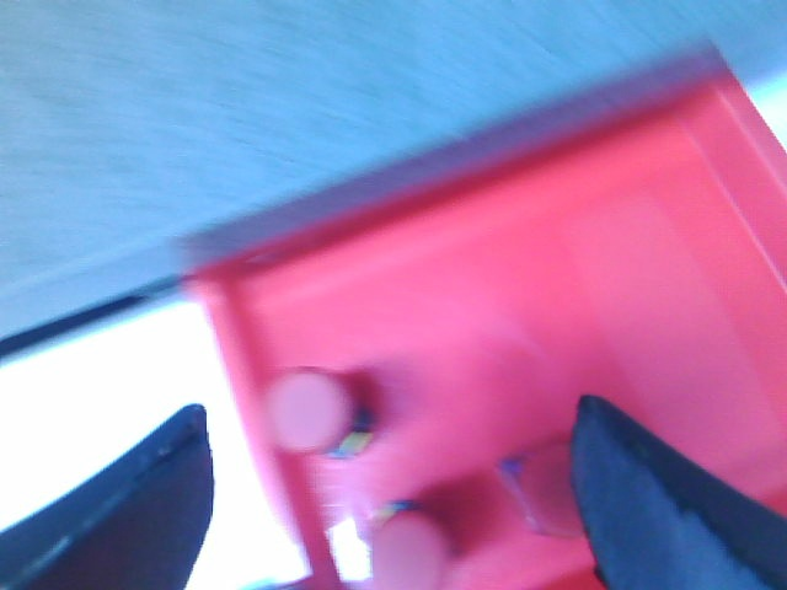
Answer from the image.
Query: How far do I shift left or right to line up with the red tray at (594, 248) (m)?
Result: Looks like 0.112 meters right.
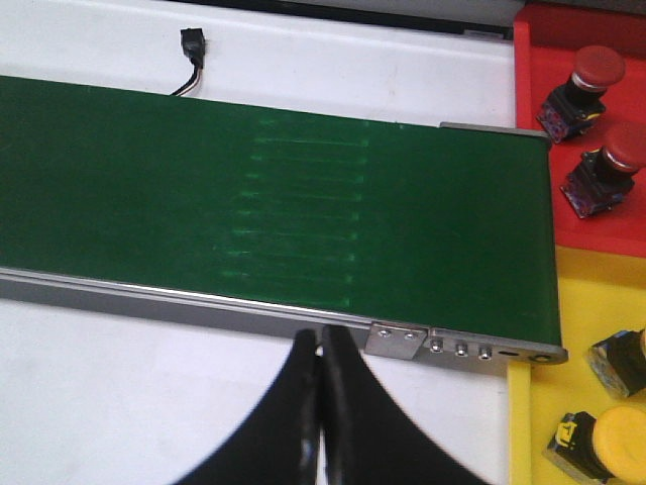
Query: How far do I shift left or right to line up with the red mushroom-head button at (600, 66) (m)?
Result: Looks like 0.202 meters right.
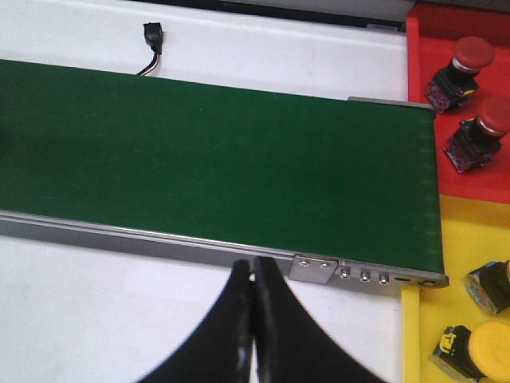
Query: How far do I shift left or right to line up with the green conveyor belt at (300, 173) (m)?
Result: Looks like 0.035 meters right.
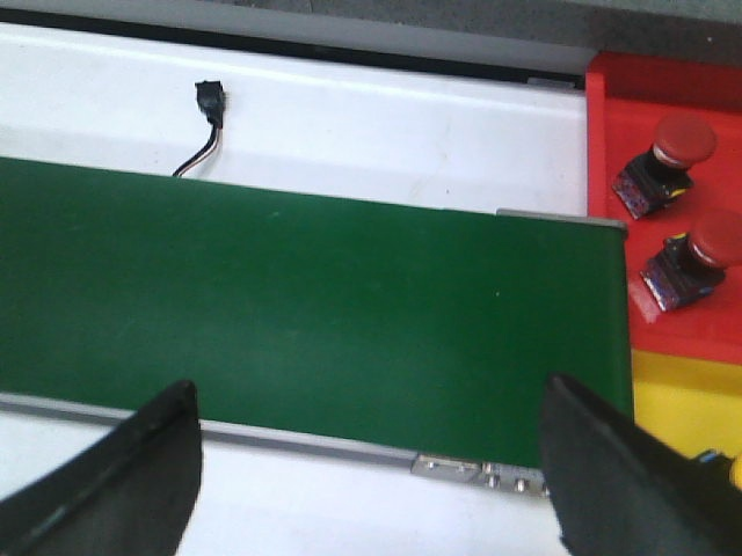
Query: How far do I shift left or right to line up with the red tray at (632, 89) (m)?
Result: Looks like 0.206 meters right.
